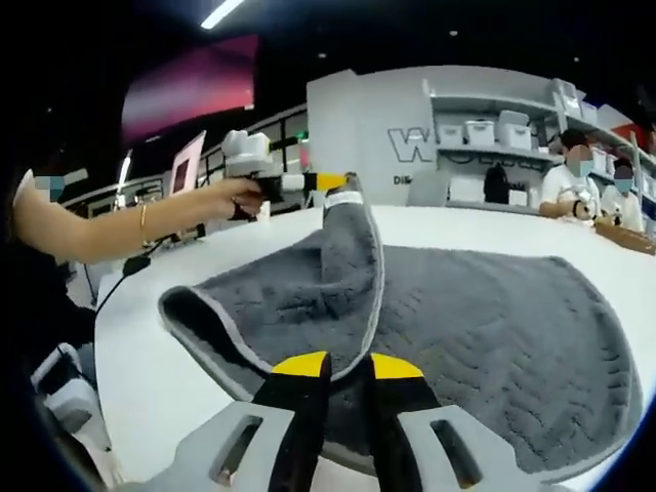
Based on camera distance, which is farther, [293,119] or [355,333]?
[293,119]

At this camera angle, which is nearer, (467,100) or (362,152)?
(467,100)

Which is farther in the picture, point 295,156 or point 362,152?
point 295,156

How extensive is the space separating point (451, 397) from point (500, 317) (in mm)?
100

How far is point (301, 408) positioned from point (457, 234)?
0.494m

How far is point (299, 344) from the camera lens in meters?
0.149

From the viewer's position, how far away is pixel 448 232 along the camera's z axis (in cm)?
47.6

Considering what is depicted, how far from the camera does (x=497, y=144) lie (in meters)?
1.507

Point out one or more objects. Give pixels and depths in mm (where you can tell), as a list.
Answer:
- grey towel (482, 318): 152 mm
- white table (154, 369)
- cable (128, 269)

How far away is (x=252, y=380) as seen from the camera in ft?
0.375

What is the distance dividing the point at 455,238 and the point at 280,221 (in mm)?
641

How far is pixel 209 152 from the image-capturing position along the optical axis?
470.7cm

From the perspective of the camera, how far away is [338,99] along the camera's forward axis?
93.78 inches

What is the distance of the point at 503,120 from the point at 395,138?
1.426 metres

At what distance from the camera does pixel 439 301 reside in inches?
7.45

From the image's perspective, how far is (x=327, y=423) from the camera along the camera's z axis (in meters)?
0.087

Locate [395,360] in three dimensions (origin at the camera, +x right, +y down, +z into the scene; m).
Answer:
(0.028, 0.053, 0.100)

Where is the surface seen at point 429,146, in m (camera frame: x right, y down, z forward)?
(1.110, -1.354, 2.273)
